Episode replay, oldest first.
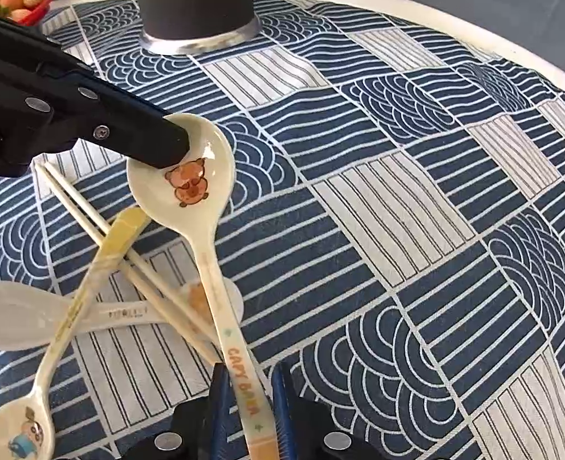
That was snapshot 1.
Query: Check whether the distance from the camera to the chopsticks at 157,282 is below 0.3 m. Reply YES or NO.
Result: YES.
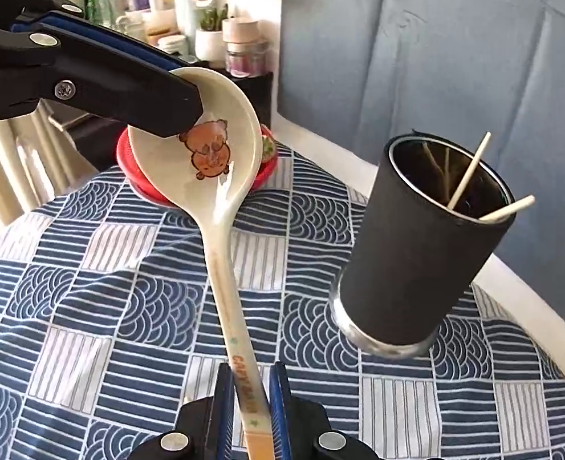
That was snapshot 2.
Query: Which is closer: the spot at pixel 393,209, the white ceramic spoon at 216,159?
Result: The white ceramic spoon at 216,159.
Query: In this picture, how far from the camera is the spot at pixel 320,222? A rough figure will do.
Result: 0.41 m.
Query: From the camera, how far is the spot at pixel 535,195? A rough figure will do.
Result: 0.32 m.
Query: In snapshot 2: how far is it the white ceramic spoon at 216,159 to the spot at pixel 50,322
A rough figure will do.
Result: 0.29 m.
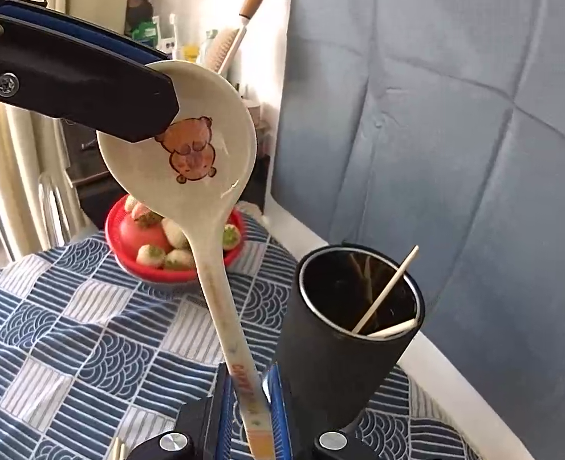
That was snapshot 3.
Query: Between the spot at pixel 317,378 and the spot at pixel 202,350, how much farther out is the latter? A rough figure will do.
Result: 0.12 m.
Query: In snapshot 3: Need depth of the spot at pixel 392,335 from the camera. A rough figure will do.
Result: 0.22 m.
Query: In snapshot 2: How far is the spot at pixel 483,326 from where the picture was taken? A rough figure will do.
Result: 0.33 m.
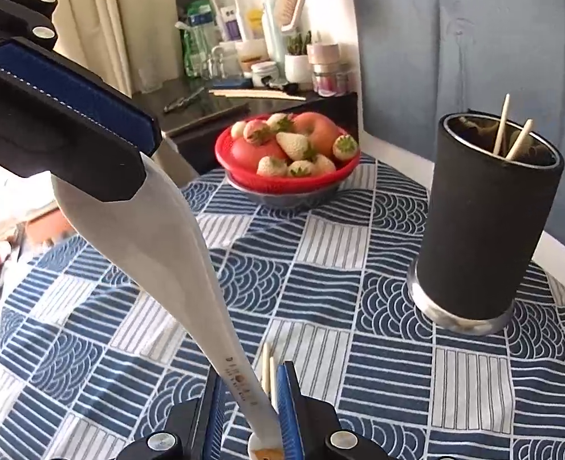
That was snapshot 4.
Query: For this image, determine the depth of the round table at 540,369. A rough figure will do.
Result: 0.23 m.
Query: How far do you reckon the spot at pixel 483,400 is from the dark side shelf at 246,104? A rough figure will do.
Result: 0.56 m.
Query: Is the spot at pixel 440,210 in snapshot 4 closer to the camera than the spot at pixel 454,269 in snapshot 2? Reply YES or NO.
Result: NO.
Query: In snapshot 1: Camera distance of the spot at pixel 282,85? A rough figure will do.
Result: 0.24 m.
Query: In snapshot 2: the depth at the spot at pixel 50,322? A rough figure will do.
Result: 0.27 m.
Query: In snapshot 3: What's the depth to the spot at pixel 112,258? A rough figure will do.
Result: 0.46 m.
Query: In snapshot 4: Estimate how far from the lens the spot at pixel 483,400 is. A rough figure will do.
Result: 0.22 m.
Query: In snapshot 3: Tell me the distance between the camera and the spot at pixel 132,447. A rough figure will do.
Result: 0.26 m.
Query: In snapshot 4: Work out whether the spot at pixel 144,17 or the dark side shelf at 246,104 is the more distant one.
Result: The spot at pixel 144,17.
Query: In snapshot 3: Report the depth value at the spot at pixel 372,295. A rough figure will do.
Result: 0.30 m.
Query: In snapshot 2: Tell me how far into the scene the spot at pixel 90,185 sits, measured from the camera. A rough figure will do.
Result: 0.42 m.
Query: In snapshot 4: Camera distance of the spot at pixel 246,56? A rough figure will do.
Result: 0.75 m.
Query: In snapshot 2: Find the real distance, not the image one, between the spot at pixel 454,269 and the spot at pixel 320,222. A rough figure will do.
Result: 0.21 m.
